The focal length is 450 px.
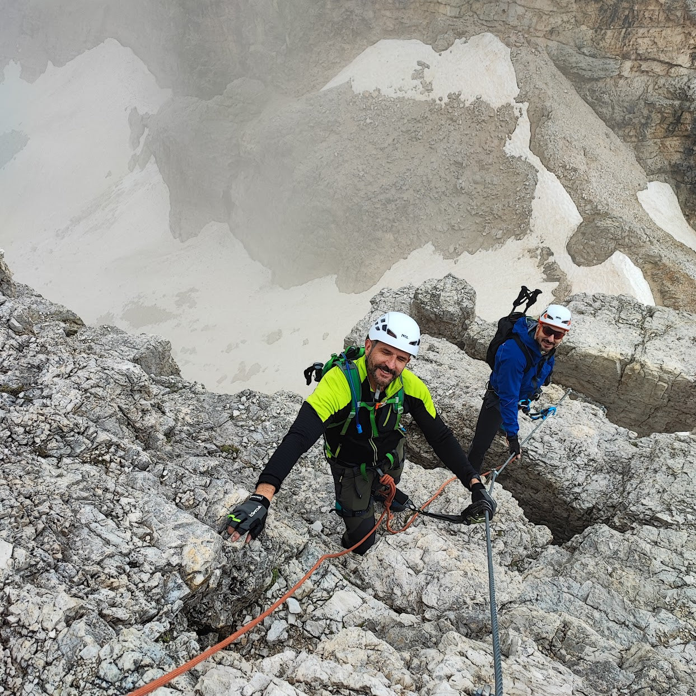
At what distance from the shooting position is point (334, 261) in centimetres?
3606

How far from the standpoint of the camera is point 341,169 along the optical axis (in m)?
36.2

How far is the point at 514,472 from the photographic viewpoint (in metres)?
8.73

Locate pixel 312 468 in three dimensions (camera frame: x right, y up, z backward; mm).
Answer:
(-592, -1989, -7457)

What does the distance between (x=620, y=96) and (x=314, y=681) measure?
44.0m

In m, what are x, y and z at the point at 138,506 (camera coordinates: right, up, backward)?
(-2.18, -1.65, -4.71)

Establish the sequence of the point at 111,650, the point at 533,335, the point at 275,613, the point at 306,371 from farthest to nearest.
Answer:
1. the point at 533,335
2. the point at 306,371
3. the point at 275,613
4. the point at 111,650

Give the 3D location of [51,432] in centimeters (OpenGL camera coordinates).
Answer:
(-357, -102, -544)

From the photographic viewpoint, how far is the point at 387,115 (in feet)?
120

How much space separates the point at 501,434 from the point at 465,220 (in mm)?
26924

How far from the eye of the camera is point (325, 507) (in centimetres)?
669

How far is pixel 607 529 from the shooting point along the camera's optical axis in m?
6.85

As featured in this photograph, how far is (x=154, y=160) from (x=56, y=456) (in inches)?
2176

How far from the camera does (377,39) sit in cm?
3969

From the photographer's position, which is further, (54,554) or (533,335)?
(533,335)

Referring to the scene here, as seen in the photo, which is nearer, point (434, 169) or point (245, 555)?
point (245, 555)

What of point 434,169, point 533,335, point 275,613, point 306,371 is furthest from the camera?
point 434,169

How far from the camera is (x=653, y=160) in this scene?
1366 inches

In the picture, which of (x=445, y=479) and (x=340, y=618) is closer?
(x=340, y=618)

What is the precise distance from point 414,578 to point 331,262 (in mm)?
32097

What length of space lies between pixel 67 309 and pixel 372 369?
9.44 m

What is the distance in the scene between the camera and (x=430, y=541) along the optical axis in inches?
243

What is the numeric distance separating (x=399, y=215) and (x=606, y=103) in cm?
1877
